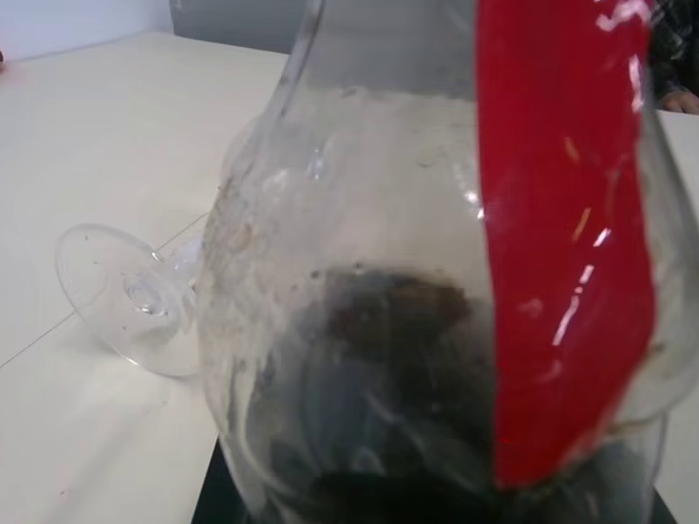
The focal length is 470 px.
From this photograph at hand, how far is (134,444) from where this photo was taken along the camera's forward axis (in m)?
0.16

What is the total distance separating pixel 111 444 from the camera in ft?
0.53

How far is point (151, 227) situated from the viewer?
277 millimetres

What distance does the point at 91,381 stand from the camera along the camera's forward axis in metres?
0.18

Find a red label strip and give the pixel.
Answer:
(562, 233)

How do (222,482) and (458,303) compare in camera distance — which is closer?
(222,482)

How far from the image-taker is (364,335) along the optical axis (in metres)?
0.13

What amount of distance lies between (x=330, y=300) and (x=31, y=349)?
0.14m

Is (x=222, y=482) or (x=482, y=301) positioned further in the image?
(x=482, y=301)

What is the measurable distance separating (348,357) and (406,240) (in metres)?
0.08

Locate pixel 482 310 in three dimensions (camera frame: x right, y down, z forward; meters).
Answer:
(0.045, 0.017, 0.159)

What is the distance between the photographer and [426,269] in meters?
0.17

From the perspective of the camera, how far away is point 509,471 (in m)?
0.06

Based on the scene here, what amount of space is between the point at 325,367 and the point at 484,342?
0.06 metres

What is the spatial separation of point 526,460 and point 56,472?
0.15 meters

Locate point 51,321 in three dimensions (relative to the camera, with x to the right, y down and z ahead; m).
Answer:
(-0.135, 0.027, 0.211)

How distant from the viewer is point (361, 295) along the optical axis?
5.93 inches

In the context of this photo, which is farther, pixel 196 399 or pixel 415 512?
pixel 196 399
